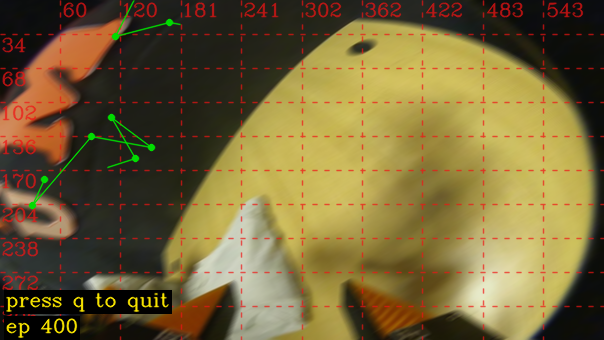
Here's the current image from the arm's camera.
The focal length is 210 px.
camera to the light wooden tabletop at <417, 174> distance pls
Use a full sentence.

The light wooden tabletop at <417, 174> sits 19.5 cm from the camera.

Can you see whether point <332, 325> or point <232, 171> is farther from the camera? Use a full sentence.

Given point <332, 325> and point <232, 171>, the farther one from the lens is point <232, 171>.

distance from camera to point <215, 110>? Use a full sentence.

From where the picture was taken, point <215, 110> is about 44.8 cm away.

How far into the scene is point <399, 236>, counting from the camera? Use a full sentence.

The z-distance from the camera to point <399, 236> is 18.1 cm.

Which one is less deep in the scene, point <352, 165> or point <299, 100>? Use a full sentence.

The nearer to the camera, of point <352, 165> and point <299, 100>, is point <352, 165>.

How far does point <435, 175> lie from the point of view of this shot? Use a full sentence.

The camera is separated from point <435, 175> by 18.1 cm.

